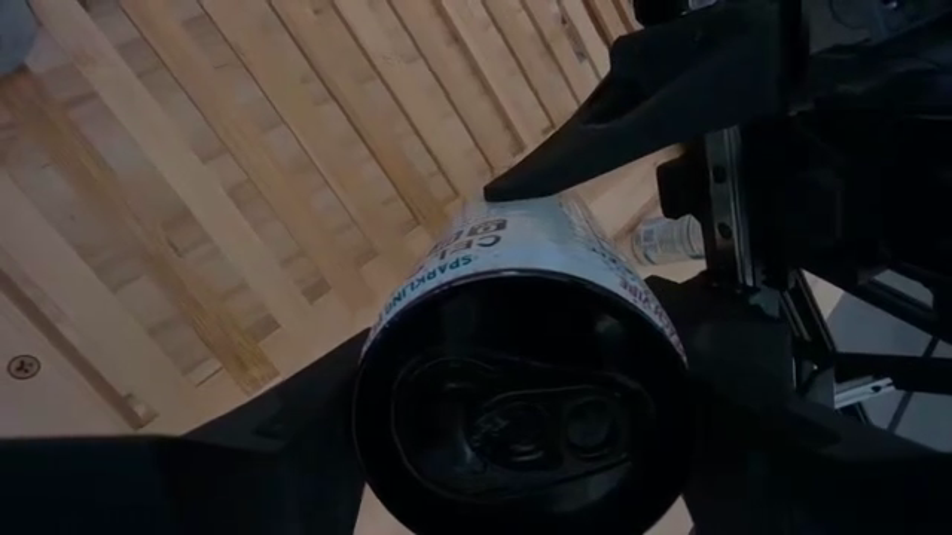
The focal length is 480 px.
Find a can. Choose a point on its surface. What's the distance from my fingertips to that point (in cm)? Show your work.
Where the fingertips would meet: at (524, 356), depth ≈ 11.0 cm
Can: at (524, 428), depth ≈ 7.7 cm
Ahead = object depth - fingertip depth = 7.7 - 11.0 = -3.3 cm
Right of the fingertips ≈ -0.3 cm
Down from the fingertips ≈ 0.6 cm
Straight-line distance = √(ahead² + right² + down²) = √((-3.3)² + (-0.3)² + 0.6²) = 3.4 cm
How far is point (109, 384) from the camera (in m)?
0.175
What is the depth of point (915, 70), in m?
0.134
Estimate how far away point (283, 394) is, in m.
0.071
